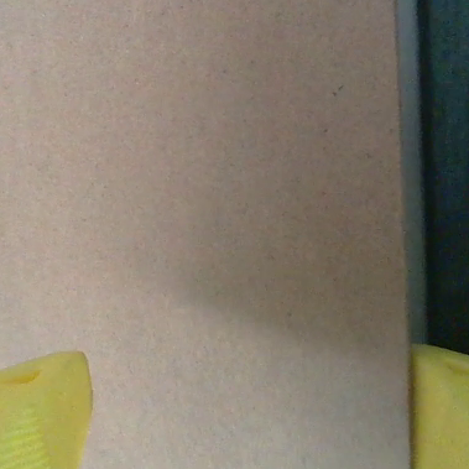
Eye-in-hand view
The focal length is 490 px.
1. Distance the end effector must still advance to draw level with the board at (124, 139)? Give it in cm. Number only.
5.9
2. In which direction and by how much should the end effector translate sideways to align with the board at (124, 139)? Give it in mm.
32 left
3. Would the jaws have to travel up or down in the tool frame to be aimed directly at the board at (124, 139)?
up
